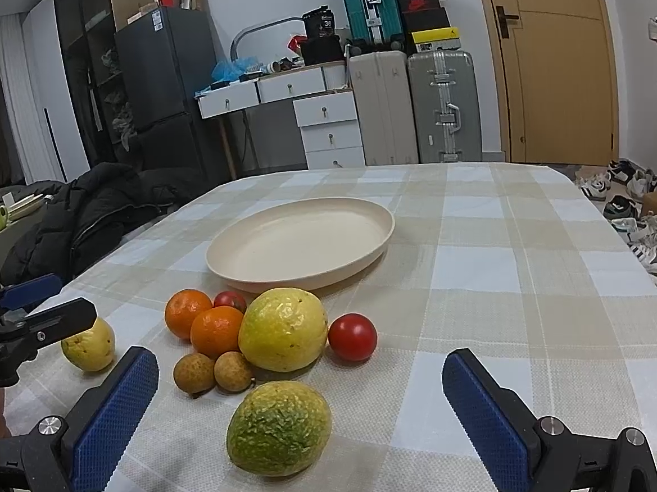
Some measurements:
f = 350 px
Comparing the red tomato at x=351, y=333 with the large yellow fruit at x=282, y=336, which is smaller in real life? red tomato
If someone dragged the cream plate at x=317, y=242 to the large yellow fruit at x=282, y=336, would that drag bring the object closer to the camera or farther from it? closer
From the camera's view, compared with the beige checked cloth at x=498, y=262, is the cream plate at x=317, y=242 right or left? left
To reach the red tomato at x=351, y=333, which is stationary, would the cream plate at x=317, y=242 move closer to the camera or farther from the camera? closer
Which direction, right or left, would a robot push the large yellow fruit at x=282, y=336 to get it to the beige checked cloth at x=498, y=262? right
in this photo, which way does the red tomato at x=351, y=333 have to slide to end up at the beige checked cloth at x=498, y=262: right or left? right
